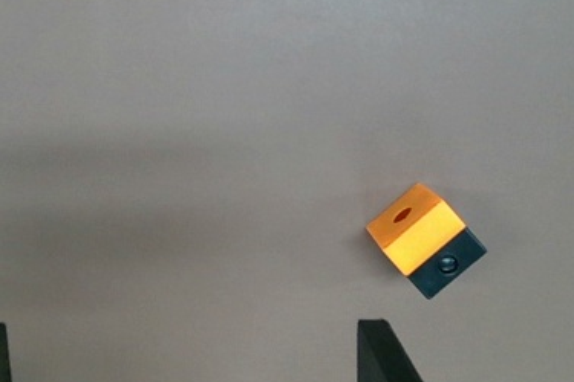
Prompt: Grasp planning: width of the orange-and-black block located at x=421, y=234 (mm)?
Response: 92 millimetres

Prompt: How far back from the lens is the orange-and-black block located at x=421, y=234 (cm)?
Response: 53.6 centimetres from the camera.

